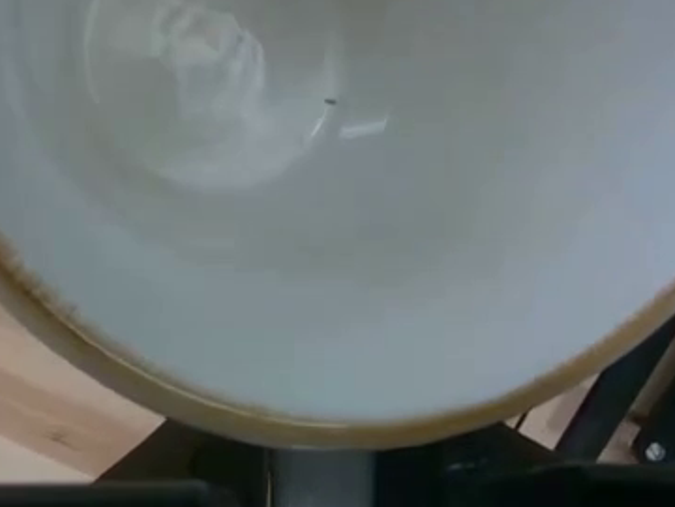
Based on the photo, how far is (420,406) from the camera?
6.9 cm

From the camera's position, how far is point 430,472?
2.73 inches

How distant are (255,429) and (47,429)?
1.100ft

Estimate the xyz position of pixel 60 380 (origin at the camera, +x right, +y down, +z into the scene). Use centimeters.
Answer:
(-16.3, 7.5, 33.8)

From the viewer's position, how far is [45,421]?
1.121 ft

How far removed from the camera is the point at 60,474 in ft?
1.145

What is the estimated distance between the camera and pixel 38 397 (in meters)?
0.339

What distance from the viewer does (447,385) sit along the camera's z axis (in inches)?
2.79

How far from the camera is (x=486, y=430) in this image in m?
0.071

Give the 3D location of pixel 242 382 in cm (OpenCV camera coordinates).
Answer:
(-1.1, 1.4, 6.7)

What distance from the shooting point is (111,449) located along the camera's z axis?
1.147 feet

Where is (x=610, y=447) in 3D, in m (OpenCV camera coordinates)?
(0.153, 0.111, 0.375)

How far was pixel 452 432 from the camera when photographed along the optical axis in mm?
68
